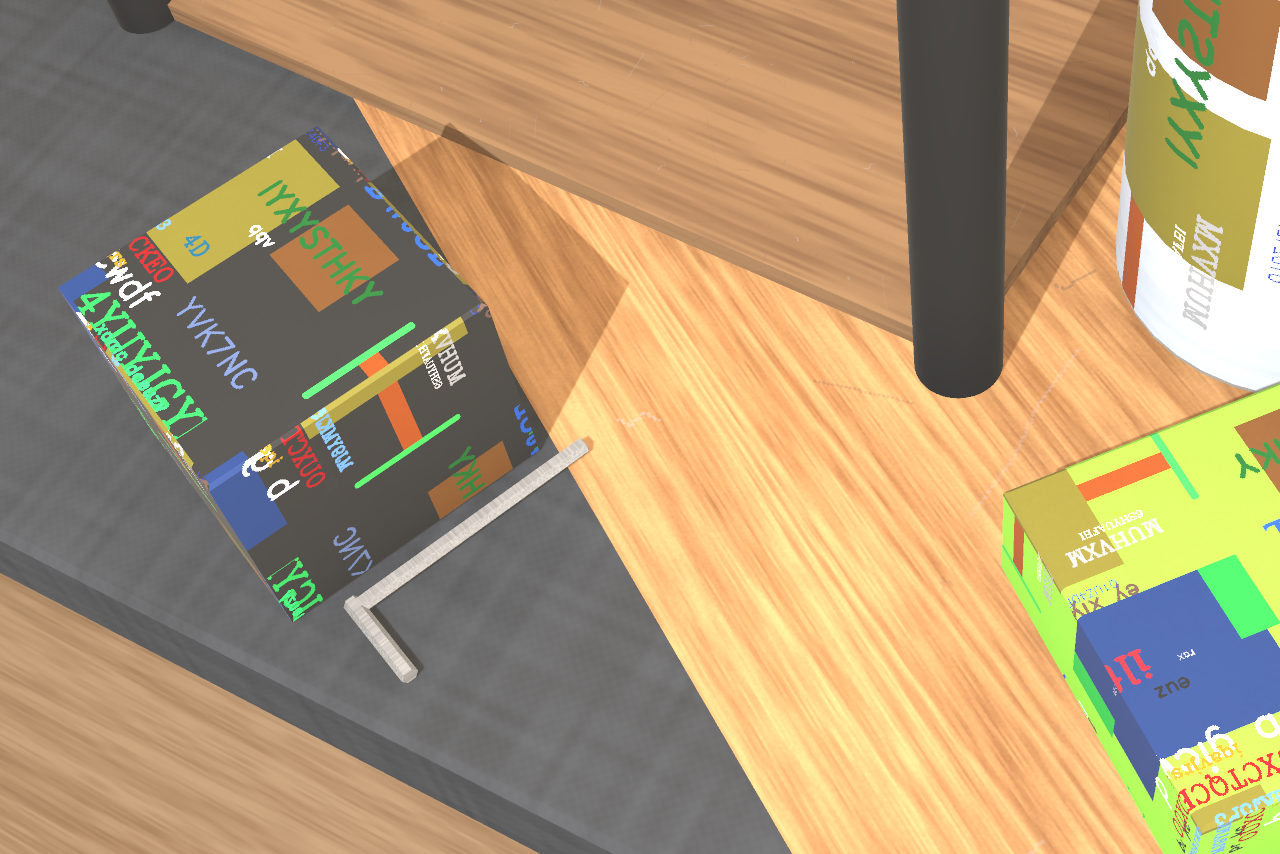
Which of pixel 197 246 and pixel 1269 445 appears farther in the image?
pixel 197 246

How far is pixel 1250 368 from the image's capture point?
0.360 metres

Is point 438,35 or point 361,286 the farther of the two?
point 438,35

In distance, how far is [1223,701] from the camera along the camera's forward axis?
30.5 centimetres

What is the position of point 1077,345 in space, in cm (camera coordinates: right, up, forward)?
(9.1, 1.7, 38.4)

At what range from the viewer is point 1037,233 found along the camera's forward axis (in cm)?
39.5

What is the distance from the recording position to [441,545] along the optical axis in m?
0.376

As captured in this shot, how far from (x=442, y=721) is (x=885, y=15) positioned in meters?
0.200

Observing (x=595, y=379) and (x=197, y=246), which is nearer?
(x=197, y=246)

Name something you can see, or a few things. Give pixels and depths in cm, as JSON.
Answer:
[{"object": "hex key", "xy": [441, 549], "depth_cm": 37.6}]

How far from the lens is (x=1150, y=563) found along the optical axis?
0.321 m

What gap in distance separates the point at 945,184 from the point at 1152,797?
112mm

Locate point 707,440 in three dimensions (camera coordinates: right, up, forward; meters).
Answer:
(0.014, -0.003, 0.384)

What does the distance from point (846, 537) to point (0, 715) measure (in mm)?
1268

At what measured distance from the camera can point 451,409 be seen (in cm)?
36.1

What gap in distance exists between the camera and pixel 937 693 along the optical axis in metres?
0.344

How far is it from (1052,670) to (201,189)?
0.770 feet

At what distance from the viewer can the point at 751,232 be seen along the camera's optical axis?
40.7 cm
